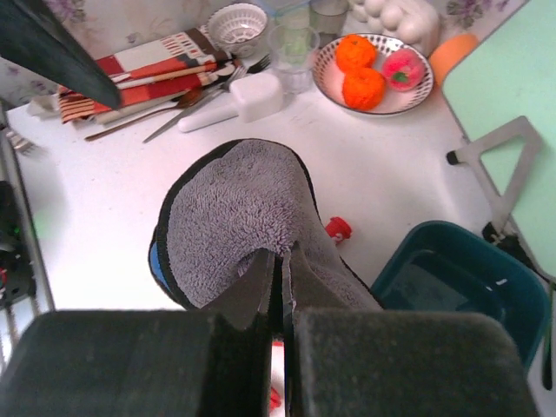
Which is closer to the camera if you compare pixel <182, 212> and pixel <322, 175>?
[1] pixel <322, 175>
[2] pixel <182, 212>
2
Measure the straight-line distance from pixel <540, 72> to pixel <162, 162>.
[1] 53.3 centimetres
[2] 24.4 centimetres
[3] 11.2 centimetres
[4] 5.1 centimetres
1
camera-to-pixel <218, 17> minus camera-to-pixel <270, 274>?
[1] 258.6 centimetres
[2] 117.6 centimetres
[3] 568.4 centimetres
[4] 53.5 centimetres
4
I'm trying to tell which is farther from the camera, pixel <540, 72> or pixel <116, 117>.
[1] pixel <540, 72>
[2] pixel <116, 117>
2
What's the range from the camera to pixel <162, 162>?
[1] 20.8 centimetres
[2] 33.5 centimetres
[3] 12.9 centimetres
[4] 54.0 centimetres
4
